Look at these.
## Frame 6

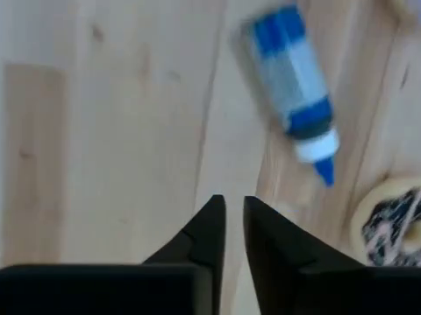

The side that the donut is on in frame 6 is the right.
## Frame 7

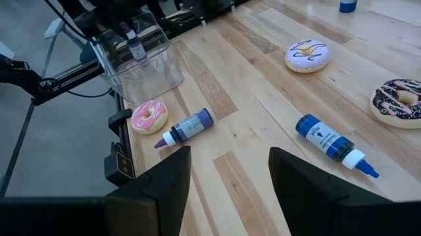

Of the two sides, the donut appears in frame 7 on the right.
